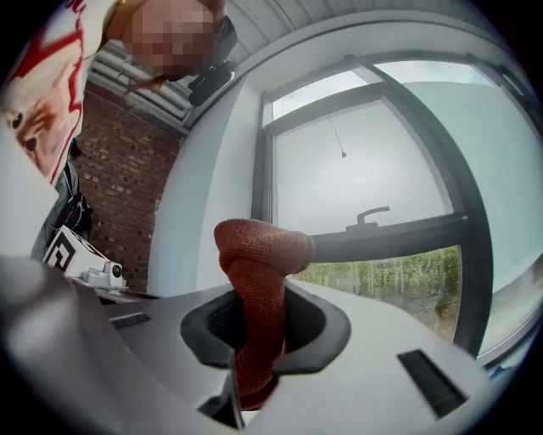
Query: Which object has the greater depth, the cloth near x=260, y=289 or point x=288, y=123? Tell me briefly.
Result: Point x=288, y=123 is further away.
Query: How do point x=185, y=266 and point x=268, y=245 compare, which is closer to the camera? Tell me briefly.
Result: It's point x=268, y=245.
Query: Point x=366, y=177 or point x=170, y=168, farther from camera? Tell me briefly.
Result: Point x=170, y=168 is further away.
